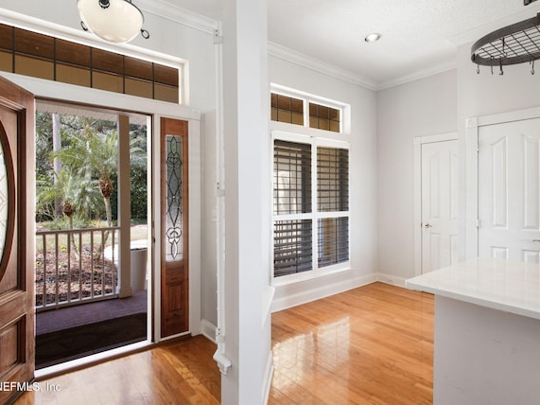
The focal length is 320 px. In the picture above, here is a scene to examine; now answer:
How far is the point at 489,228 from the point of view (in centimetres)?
336

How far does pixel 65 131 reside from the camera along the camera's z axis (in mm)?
6552

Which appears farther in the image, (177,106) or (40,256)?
(40,256)

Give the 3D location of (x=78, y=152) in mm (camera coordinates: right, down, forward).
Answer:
(-3103, -802, 5046)

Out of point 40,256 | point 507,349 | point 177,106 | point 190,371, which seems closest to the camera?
point 507,349

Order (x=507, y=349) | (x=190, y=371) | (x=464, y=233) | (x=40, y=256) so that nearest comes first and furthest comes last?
(x=507, y=349) < (x=190, y=371) < (x=464, y=233) < (x=40, y=256)

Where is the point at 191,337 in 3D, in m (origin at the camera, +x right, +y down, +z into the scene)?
(-0.75, 1.29, 3.03)

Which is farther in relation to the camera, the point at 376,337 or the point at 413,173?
the point at 413,173

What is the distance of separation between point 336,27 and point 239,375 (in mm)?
3356

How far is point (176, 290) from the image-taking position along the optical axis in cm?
297

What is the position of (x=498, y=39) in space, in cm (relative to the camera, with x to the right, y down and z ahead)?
(99, -70, 141)

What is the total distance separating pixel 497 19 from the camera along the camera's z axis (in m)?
3.22

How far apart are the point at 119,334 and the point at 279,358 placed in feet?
5.35

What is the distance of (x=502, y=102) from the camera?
3.30 metres

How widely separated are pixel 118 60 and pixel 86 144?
118 inches

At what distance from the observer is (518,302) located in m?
1.37

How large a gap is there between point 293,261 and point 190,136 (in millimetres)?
2039

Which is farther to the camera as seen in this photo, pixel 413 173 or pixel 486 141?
pixel 413 173

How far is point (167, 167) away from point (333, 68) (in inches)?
112

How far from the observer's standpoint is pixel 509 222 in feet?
10.6

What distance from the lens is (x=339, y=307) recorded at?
13.2 feet

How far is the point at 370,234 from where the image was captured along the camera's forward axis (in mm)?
5094

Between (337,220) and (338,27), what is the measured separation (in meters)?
2.45
